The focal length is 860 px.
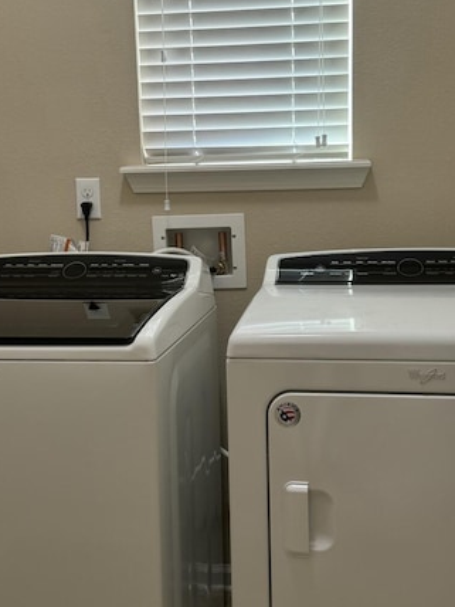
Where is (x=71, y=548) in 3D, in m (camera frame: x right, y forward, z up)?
(-0.29, 1.59, -0.45)

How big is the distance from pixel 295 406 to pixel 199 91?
1060 millimetres

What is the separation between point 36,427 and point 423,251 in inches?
38.6

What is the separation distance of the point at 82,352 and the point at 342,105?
104cm

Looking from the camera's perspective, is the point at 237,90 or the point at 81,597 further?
the point at 237,90

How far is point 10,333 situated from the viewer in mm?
1561

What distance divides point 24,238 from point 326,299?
3.07 feet

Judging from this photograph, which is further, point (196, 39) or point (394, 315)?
point (196, 39)

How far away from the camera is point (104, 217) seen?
2268mm

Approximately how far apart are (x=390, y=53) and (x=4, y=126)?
3.32 ft

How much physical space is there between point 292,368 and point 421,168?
2.94 feet

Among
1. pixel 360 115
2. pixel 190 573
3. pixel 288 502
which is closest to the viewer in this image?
pixel 288 502

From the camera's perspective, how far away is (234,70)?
7.26 ft

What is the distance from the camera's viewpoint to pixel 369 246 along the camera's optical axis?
7.19 ft

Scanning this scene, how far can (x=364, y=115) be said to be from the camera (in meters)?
2.16

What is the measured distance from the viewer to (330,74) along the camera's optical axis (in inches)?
85.6

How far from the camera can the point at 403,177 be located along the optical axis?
2163mm

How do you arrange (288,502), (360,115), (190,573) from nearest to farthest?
1. (288,502)
2. (190,573)
3. (360,115)

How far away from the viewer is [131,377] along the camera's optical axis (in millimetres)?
1509

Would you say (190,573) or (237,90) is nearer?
(190,573)

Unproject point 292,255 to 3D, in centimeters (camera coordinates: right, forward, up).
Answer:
(16, 207, 11)

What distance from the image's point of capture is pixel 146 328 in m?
1.54

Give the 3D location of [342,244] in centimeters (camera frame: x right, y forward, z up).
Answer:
(29, 220, 15)
